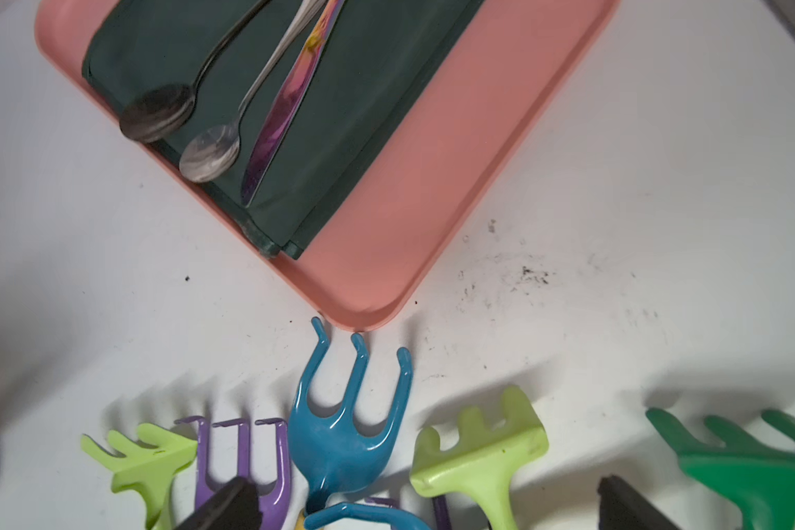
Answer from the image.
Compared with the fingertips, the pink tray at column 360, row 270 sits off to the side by 4.3 cm to the left.
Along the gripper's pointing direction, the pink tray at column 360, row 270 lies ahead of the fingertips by 14.9 cm.
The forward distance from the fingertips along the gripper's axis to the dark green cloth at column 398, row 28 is 21.3 cm.
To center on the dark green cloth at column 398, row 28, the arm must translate left.
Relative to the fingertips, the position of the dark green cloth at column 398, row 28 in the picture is higher.
